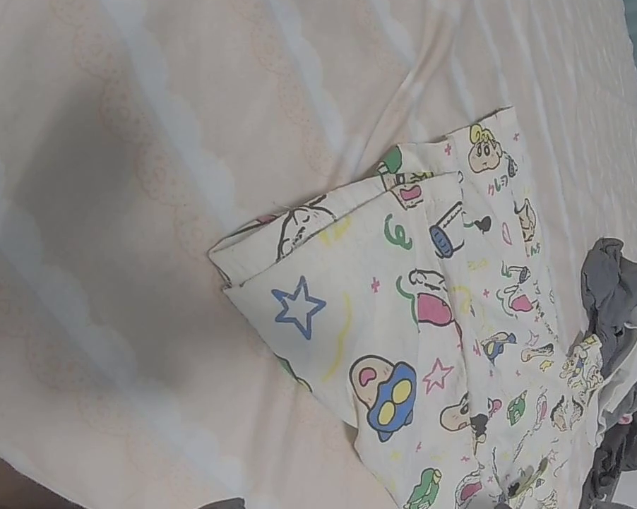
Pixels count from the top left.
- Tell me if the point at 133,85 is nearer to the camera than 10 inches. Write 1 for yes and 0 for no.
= 1
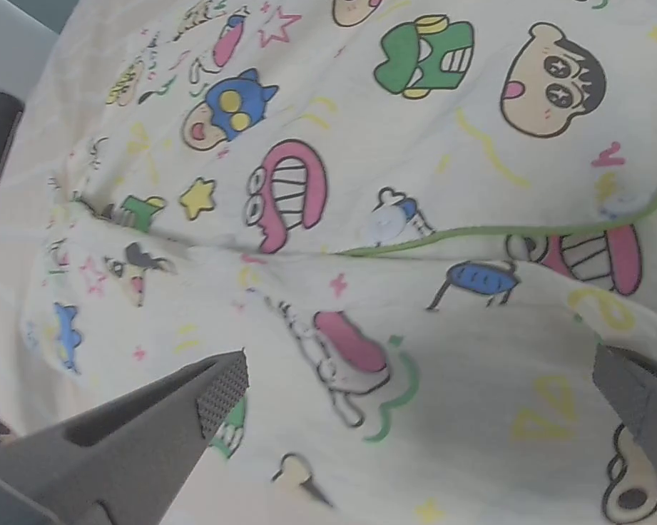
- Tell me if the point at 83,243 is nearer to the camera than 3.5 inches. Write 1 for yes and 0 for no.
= 0
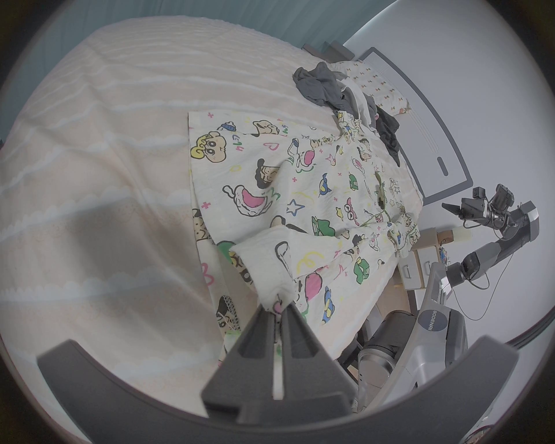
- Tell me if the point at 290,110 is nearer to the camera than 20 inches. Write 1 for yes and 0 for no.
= 1
